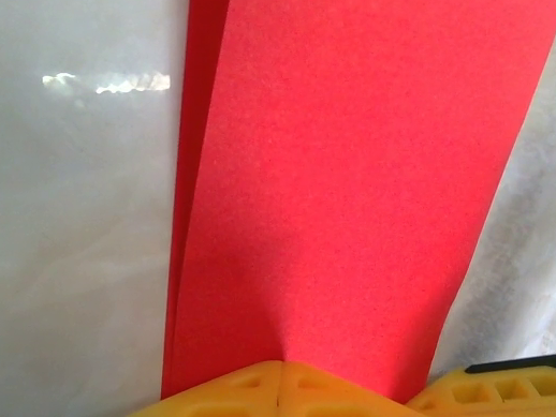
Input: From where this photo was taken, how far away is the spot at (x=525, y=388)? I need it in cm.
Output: 11.2 cm.
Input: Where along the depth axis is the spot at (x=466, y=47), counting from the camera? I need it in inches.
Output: 3.3 in.
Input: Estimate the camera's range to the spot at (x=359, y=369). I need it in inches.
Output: 3.9 in.
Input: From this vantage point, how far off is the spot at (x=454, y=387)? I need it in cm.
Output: 12.0 cm.
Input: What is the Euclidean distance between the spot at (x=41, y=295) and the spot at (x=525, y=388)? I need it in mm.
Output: 120 mm.
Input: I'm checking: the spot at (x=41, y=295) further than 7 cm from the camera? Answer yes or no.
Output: No.
